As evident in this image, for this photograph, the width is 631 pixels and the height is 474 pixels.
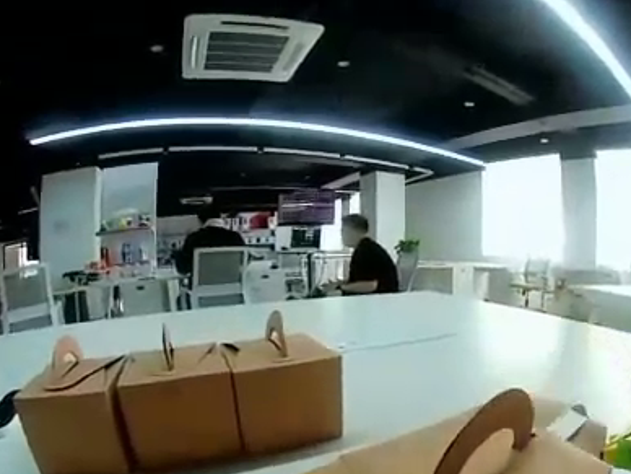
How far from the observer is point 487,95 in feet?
10.793

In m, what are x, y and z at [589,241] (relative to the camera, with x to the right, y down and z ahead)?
(3.372, -0.176, 3.321)

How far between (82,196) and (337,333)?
502.6cm

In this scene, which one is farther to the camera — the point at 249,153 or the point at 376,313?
the point at 249,153

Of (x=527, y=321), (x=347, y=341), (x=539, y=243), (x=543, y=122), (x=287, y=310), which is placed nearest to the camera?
(x=347, y=341)

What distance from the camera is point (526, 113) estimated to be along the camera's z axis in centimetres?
342.6

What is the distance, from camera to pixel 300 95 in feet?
11.864

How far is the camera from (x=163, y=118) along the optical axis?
139.49 inches

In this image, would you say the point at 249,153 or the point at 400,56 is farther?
the point at 249,153

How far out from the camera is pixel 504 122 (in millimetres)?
3714

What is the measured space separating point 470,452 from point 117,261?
3.992m

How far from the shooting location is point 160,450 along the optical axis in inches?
8.73

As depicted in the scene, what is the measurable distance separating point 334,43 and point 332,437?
3018mm

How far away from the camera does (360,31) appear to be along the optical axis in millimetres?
2462

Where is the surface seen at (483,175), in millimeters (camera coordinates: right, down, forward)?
(2537, -1083, 4851)

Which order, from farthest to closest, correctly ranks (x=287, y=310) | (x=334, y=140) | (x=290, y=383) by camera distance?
(x=334, y=140) > (x=287, y=310) > (x=290, y=383)

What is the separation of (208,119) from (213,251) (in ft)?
6.318

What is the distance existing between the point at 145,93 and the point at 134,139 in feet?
4.747

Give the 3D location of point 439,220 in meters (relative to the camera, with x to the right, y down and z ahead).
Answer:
(2.044, -0.331, 5.485)

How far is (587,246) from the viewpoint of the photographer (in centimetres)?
333.8

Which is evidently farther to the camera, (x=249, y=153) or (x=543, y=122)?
(x=249, y=153)

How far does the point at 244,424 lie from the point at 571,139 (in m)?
4.972

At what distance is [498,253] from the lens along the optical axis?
4.523 m
